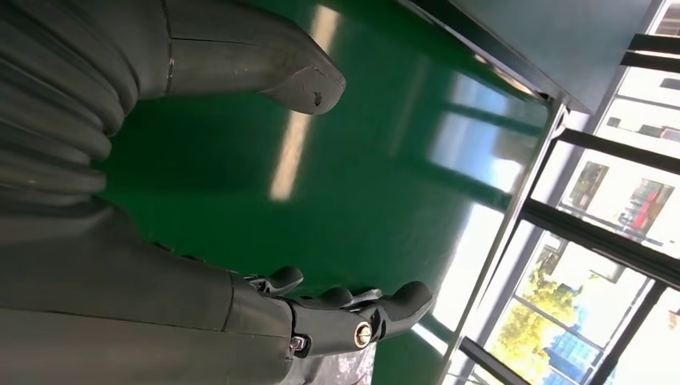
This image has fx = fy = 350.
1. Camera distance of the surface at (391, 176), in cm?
I'd estimate 41.6cm.
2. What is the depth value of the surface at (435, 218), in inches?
Looks like 20.4in.
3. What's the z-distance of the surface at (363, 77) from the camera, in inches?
About 13.1in.
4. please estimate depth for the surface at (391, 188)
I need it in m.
I'd estimate 0.425m.
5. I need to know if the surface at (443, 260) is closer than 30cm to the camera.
No
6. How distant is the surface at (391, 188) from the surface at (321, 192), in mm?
Around 109mm.
